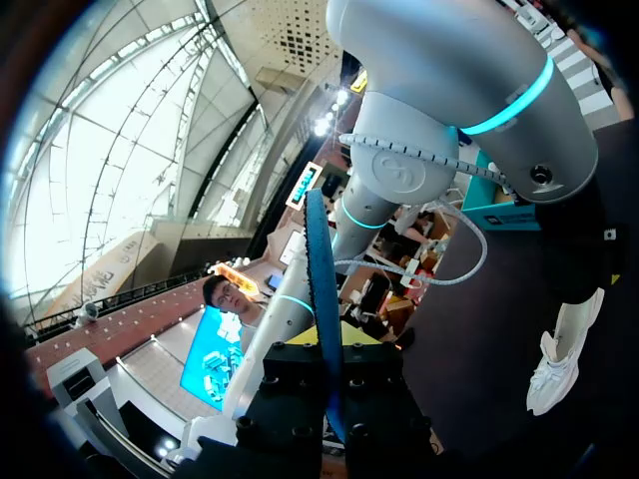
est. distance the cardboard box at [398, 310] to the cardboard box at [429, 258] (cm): 58.7
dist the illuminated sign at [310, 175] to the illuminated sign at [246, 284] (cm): 435.2
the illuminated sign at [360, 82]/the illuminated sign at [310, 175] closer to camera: illuminated sign at [360, 82]
